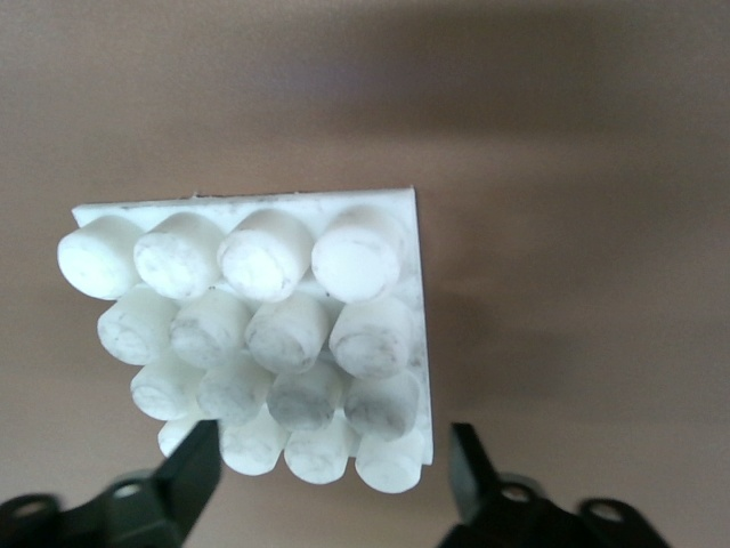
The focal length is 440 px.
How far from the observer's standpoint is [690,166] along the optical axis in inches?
4.66

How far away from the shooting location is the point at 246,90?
5.28 inches

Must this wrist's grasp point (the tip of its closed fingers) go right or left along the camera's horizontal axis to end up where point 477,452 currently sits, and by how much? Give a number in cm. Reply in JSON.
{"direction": "right", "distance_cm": 4.3}

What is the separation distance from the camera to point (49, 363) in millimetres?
233

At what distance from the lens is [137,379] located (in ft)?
0.529

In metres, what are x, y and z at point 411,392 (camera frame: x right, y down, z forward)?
(0.014, 0.038, 0.146)

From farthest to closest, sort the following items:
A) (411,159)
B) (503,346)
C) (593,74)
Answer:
(503,346) → (411,159) → (593,74)

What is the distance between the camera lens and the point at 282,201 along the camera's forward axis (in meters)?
0.142

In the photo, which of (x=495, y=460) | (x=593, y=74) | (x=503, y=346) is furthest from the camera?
(x=495, y=460)

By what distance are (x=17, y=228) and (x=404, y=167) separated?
16.9cm

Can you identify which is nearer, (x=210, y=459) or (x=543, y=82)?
(x=543, y=82)

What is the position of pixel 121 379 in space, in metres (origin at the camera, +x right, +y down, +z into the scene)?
(-0.127, 0.054, 0.226)

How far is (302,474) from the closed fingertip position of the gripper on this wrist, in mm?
23

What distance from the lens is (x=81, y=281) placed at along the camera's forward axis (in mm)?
154

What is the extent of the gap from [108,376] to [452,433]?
0.599 feet

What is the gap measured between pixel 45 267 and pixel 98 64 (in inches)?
4.03

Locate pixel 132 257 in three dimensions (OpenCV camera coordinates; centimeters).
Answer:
(-8.0, -0.6, 14.9)

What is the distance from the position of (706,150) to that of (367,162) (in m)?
0.092

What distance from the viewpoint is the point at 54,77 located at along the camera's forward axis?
5.74 inches

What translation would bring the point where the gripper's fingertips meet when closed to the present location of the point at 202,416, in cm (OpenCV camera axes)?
(-5.1, -0.7, 0.1)

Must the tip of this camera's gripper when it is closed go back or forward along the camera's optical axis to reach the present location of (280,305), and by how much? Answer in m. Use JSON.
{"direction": "back", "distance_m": 0.025}

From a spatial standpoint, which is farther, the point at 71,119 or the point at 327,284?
the point at 71,119

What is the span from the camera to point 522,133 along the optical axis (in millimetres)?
123

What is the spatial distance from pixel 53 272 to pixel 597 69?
222mm

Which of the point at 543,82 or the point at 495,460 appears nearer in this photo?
the point at 543,82

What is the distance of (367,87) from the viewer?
12.6 centimetres

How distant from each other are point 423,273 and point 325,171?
0.157 feet
